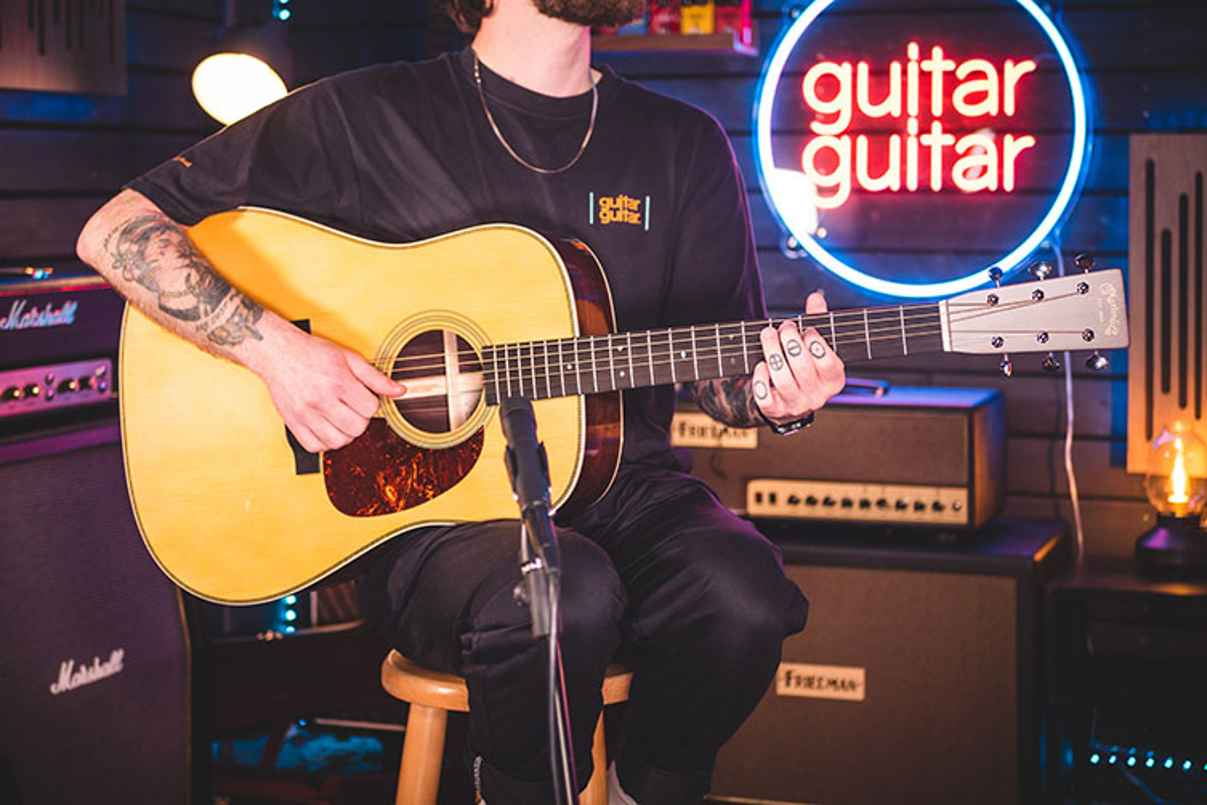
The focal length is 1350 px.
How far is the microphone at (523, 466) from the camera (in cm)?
141.6
